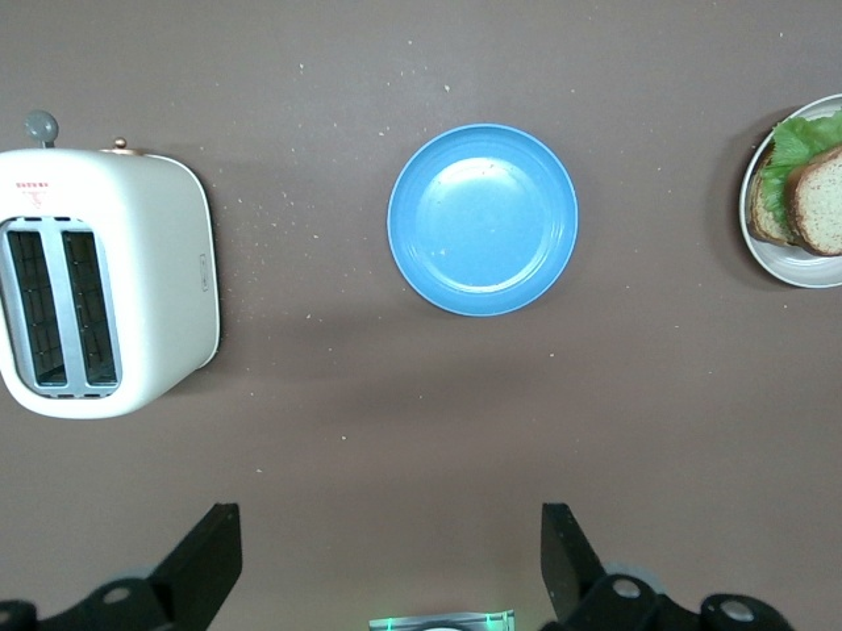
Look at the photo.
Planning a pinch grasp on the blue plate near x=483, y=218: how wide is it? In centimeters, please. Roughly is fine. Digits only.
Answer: 20
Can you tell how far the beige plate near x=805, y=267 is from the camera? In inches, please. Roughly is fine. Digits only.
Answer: 22
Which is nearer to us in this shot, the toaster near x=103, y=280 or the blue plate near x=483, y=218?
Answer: toaster
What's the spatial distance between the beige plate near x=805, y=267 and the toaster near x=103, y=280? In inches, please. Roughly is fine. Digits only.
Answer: 27
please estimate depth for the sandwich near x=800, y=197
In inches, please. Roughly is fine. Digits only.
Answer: 20
